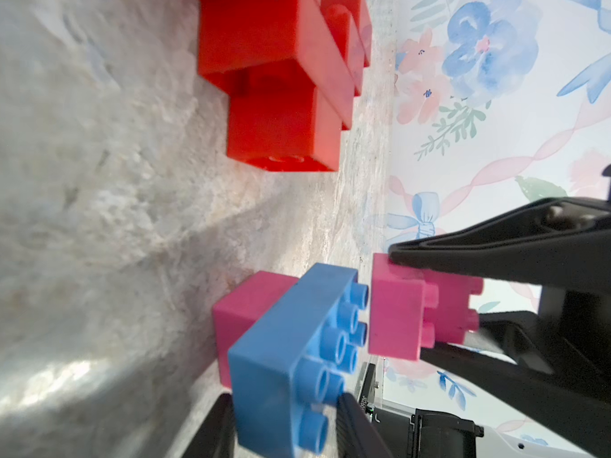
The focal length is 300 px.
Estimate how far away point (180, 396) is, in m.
0.088
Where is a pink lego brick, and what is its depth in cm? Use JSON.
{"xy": [413, 315], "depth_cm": 11.2}
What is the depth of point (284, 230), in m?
0.142
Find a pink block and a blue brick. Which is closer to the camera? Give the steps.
Pink block: pixel (249, 302), depth ≈ 10.1 cm
Blue brick: pixel (293, 352), depth ≈ 7.6 cm
Depths: 7.6 < 10.1
Closer: blue brick
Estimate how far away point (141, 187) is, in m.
0.069
